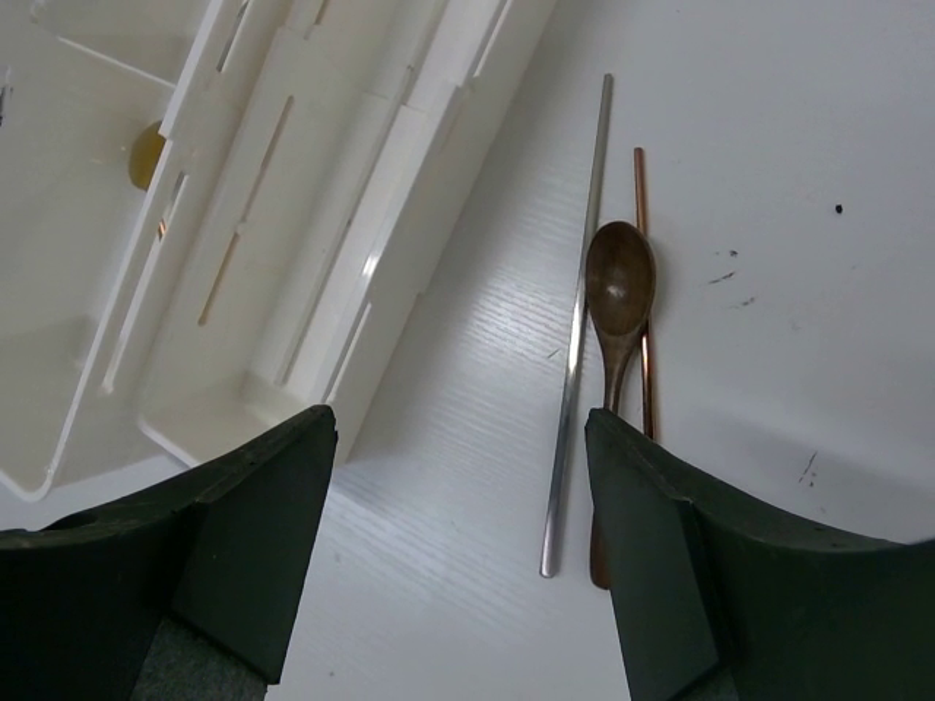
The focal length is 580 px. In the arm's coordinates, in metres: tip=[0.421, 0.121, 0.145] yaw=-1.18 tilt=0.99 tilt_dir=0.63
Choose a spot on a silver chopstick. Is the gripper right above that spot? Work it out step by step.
Silver chopstick: at (570, 395)
Spot straight below the gripper: (560, 407)
Offset right in the picture ≈ 0.005 m
Offset up in the picture ≈ 0.006 m
Picture right, in the arm's axes = (cos(yaw), sin(yaw)) = (cos(-1.18), sin(-1.18)) = (0.381, -0.925)
Picture up, in the arm's axes = (-sin(yaw), cos(yaw)) = (0.925, 0.381)
Move = offset right × picture right + offset up × picture up = 0.005 × (0.381, -0.925) + 0.006 × (0.925, 0.381) = (0.007, -0.002) m
New position = tip + move = (0.421, 0.121) + (0.007, -0.002) = (0.428, 0.119) m
Length of the move = √(0.007² + (-0.002)²) = 0.007 m
Lined up (within 0.02 m)? 0.007 < 0.02, so yes
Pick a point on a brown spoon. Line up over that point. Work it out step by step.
Brown spoon: at (621, 263)
Spot straight below the gripper: (560, 407)
Offset right in the picture ≈ 0.031 m
Offset up in the picture ≈ 0.061 m
Picture right, in the arm's axes = (cos(yaw), sin(yaw)) = (cos(-1.18), sin(-1.18)) = (0.381, -0.925)
Picture up, in the arm's axes = (-sin(yaw), cos(yaw)) = (0.925, 0.381)
Move = offset right × picture right + offset up × picture up = 0.031 × (0.381, -0.925) + 0.061 × (0.925, 0.381) = (0.068, -0.005) m
New position = tip + move = (0.421, 0.121) + (0.068, -0.005) = (0.489, 0.116) m
Length of the move = √(0.068² + (-0.005)²) = 0.068 m
Lined up before moving (within 0.02 m)? 0.068 ≥ 0.02, so no
